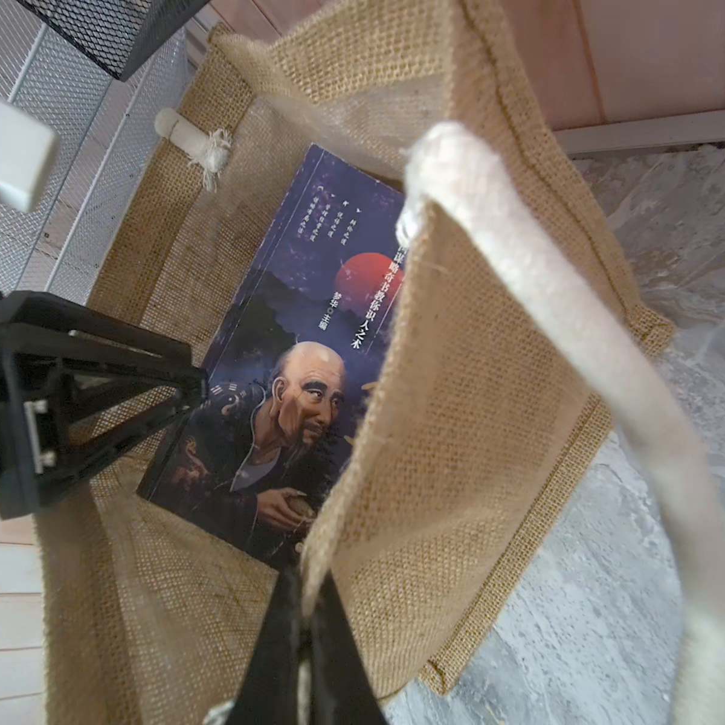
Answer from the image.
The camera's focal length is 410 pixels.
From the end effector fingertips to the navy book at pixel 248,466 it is 0.115m.
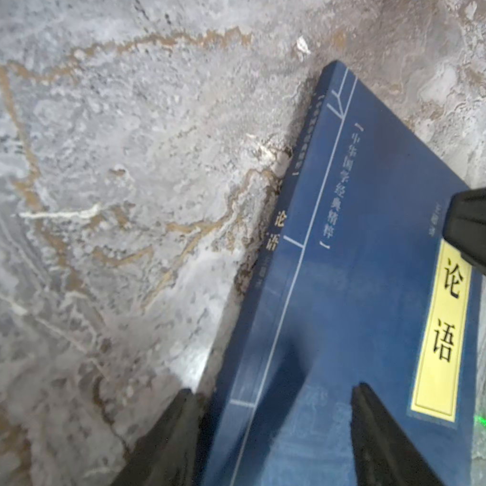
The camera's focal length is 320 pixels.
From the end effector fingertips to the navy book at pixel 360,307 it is 0.046m.
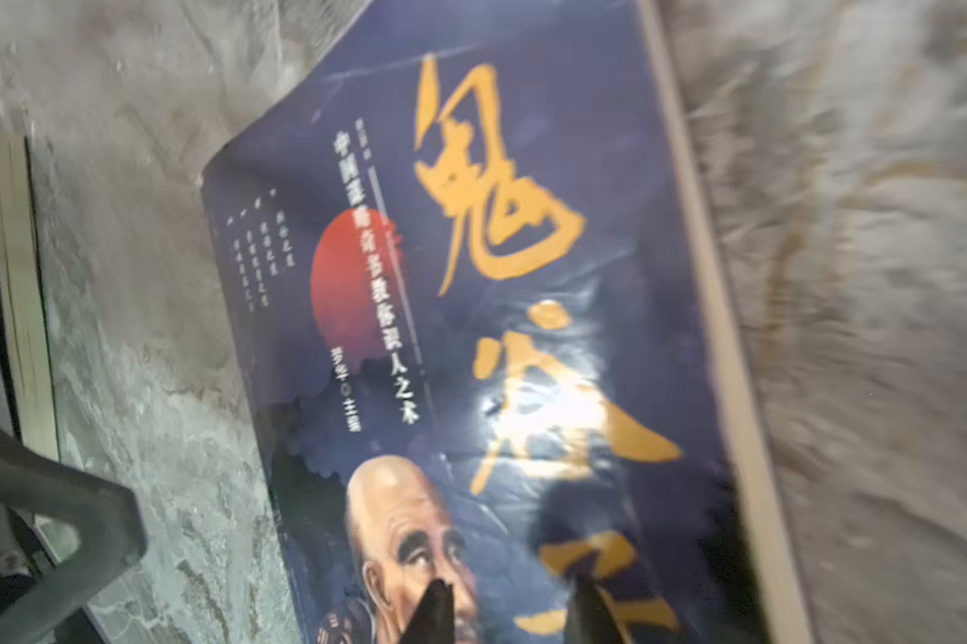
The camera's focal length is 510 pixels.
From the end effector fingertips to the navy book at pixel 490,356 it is 0.045m.
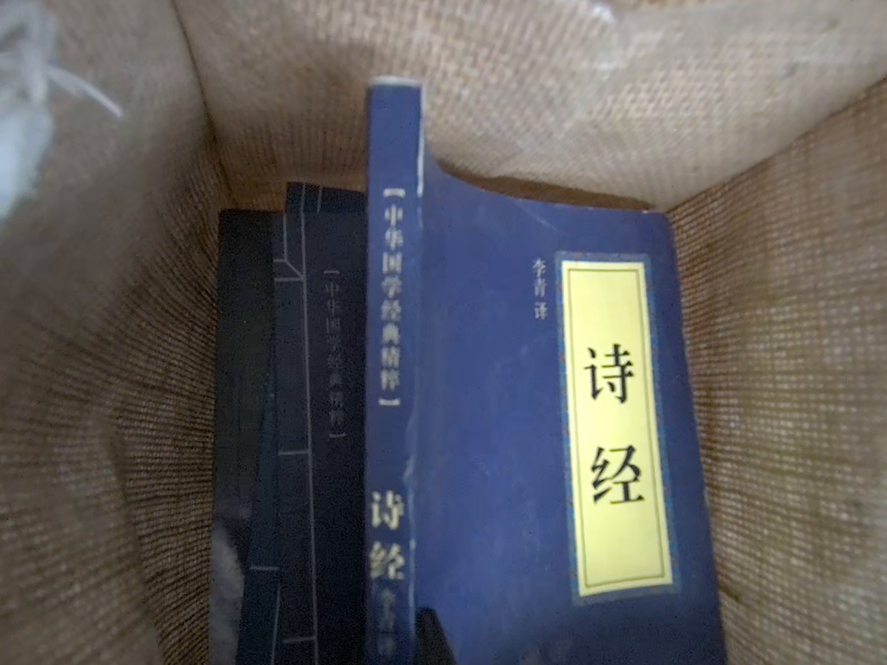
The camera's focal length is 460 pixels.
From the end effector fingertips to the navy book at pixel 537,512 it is 0.051m.
